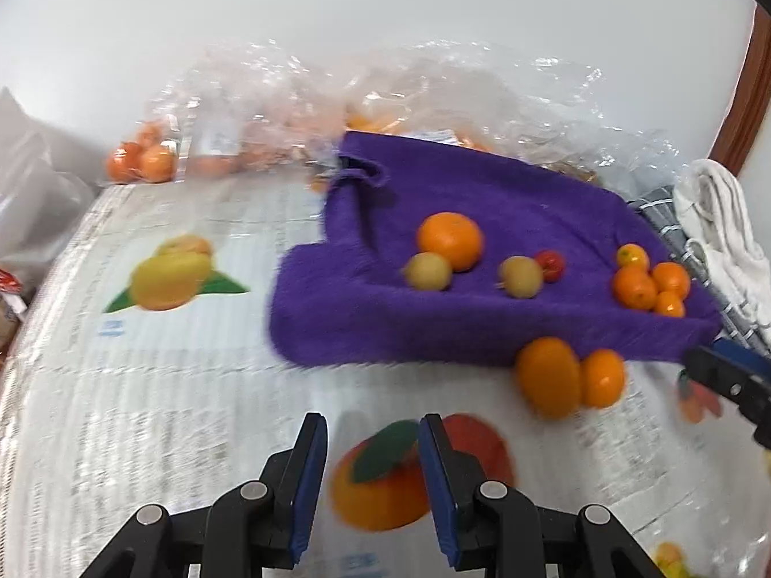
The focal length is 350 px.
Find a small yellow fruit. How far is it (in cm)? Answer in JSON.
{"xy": [427, 271], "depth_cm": 18.6}
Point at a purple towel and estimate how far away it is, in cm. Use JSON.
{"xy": [344, 305], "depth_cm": 14.6}
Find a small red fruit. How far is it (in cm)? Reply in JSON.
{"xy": [551, 261], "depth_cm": 21.8}
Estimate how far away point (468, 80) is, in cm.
30.5
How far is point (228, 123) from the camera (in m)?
0.23
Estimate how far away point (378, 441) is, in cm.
14.6
